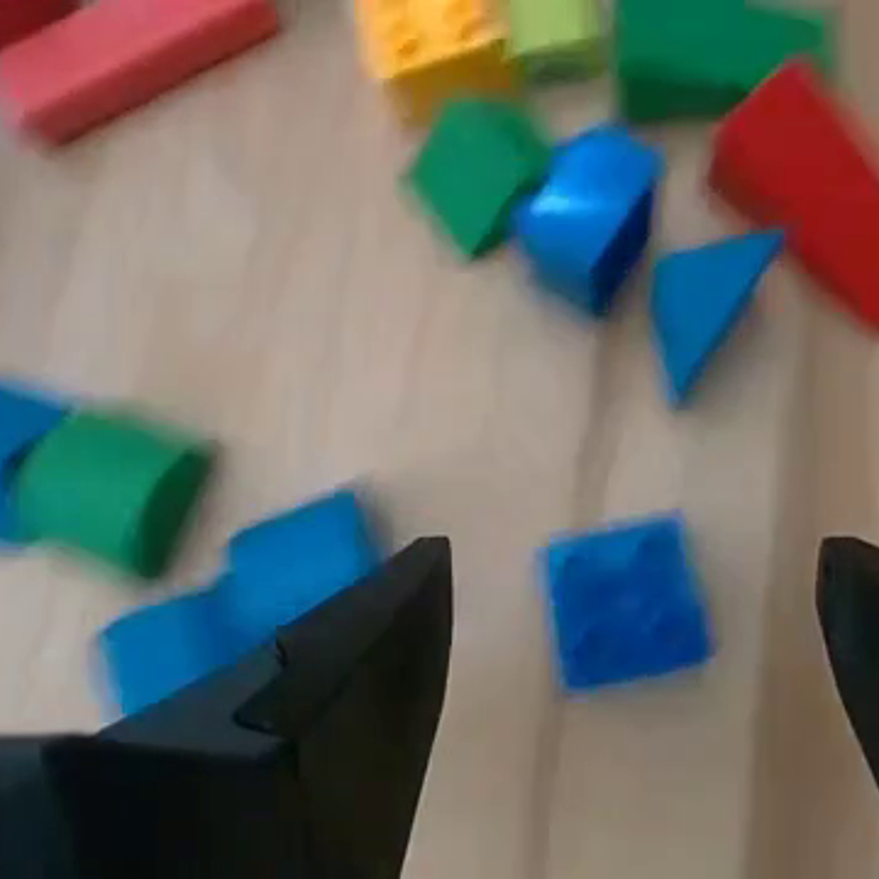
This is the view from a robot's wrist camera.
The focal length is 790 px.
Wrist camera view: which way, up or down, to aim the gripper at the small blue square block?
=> down
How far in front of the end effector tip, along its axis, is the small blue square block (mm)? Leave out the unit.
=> 53
